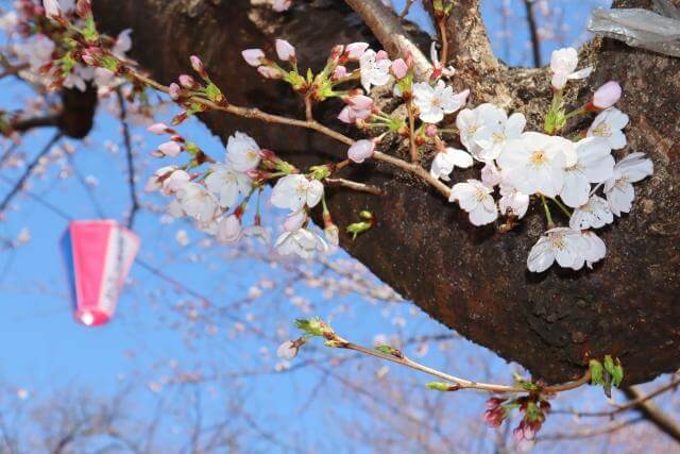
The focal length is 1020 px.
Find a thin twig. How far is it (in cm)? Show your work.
Location: (307, 125)
Opposite edges: (129, 71), (447, 186)
Span in pixels = √((447 - 129)² + (186 - 71)²) = 338 px
Real span ≈ 18.6 cm
Distance from the camera = focal length · real span / span in pixels = 1020 · 18.6 / 338 = 56.1 cm
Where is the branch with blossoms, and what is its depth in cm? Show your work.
Location: (497, 407)
Opposite edges: (284, 343), (609, 391)
Span in pixels = √((609 - 284)² + (391 - 343)²) = 329 px
Real span ≈ 18.8 cm
Distance from the camera = focal length · real span / span in pixels = 1020 · 18.8 / 329 = 58.3 cm
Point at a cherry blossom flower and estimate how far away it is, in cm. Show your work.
Location: (534, 164)
Opposite edges: (498, 162), (565, 166)
Span in pixels = √((565 - 498)² + (166 - 162)²) = 67 px
Real span ≈ 3.3 cm
Distance from the camera = focal length · real span / span in pixels = 1020 · 3.3 / 67 = 50.2 cm
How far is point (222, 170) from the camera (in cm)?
56.4
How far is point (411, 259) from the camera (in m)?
0.617
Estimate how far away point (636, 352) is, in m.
0.588
